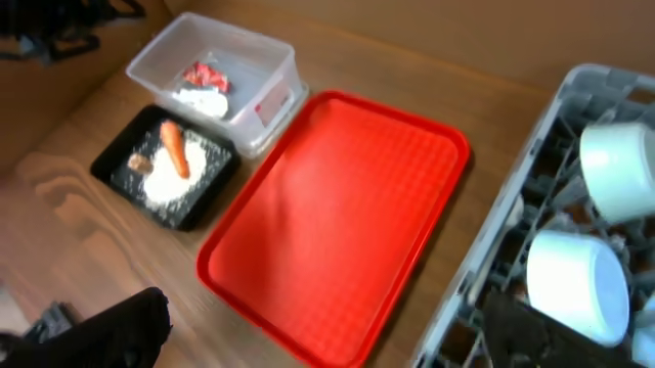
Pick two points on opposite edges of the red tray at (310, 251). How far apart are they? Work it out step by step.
Real span ≈ 40.4 cm
Opposite edges: (268, 332), (387, 107)
Apparent span = √((387 − 268)² + (332 − 107)²) = 255 px
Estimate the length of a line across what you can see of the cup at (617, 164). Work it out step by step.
Real span ≈ 10.8 cm
Opposite edges: (617, 125), (617, 222)
Apparent span = 222 − 125 = 97 px
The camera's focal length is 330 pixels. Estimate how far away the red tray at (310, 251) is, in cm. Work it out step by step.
Distance from the camera = focal length × real span ÷ apparent span = 330 × 40.4 ÷ 255 = 52.3 cm
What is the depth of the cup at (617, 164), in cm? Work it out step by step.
Distance from the camera = focal length × real span ÷ apparent span = 330 × 10.8 ÷ 97 = 36.7 cm
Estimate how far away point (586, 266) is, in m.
0.301
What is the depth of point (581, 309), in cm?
29.4
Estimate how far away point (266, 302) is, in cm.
47.9
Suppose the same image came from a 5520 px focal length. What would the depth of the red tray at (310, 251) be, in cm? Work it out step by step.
Distance from the camera = focal length × real span ÷ apparent span = 5520 × 40.4 ÷ 255 = 874.5 cm
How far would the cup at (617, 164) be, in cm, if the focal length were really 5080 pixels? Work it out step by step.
Distance from the camera = focal length × real span ÷ apparent span = 5080 × 10.8 ÷ 97 = 565.6 cm
